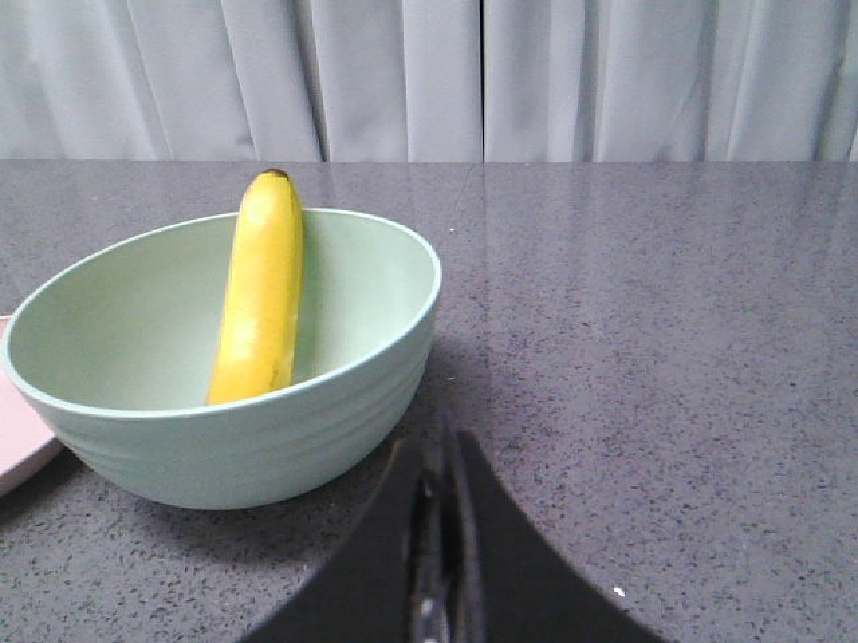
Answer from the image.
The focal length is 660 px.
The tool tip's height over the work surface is 15.7cm.
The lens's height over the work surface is 24.3cm.
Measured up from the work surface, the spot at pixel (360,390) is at 8.6cm.
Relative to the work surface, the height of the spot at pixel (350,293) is 5.1cm.
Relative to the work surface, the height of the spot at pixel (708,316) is 0.0cm.
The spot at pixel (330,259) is 7.0cm above the work surface.
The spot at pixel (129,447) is 8.1cm above the work surface.
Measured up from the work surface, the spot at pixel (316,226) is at 8.9cm.
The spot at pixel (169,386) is 2.3cm above the work surface.
